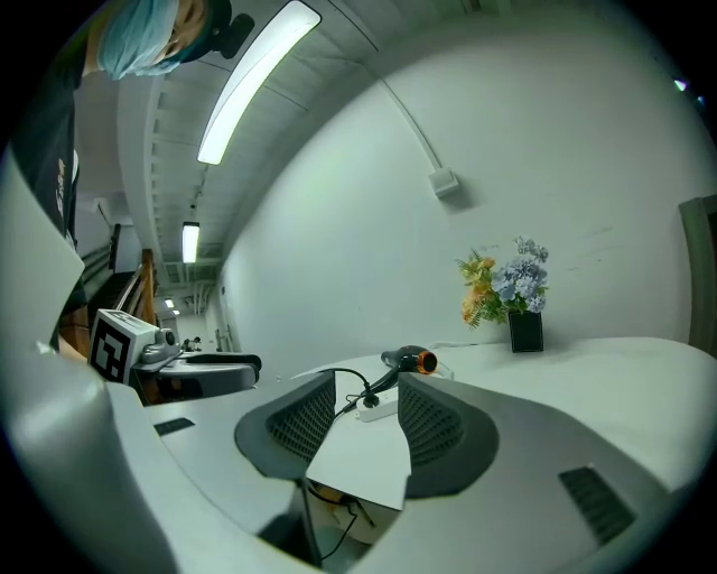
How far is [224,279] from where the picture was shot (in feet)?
9.065

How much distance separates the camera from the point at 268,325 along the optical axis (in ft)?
5.155

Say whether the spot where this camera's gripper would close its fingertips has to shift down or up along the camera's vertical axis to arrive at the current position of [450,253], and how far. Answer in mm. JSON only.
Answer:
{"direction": "up", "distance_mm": 181}

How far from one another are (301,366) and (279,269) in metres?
0.809

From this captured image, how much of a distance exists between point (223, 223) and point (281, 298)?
2.110 metres

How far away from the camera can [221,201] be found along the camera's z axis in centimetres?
179.2

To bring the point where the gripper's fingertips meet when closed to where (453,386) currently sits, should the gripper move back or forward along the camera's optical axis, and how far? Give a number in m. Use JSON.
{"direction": "back", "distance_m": 0.029}

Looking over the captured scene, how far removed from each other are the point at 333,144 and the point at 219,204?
2.054 m

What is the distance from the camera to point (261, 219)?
1.527m

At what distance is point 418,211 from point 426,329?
1.570 ft

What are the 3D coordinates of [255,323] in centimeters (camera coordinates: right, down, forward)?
(-123.7, 41.2, 180.1)

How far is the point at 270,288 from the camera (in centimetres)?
145.6

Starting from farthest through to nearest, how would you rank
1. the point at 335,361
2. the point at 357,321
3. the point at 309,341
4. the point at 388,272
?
the point at 309,341 > the point at 335,361 > the point at 357,321 > the point at 388,272

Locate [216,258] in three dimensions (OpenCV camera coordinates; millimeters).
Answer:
(-2888, -607, 2782)

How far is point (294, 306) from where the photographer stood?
122.9 centimetres

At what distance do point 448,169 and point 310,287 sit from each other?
965 mm

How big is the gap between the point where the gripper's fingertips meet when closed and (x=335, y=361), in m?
0.986

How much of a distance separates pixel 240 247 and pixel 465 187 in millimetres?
2514

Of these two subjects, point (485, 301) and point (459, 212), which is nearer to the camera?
point (485, 301)

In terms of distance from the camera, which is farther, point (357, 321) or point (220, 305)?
point (220, 305)

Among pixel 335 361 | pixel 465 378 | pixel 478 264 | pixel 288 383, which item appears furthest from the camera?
pixel 335 361

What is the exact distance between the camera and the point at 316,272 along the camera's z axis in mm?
1035

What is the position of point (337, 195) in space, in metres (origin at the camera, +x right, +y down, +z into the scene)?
(-0.130, -0.527, 0.886)

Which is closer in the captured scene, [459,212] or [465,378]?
[465,378]

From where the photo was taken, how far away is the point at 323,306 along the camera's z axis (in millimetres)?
1020

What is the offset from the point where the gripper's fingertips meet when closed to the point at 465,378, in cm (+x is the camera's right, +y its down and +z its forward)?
(27.6, 17.8, 25.9)

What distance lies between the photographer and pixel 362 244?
810 mm
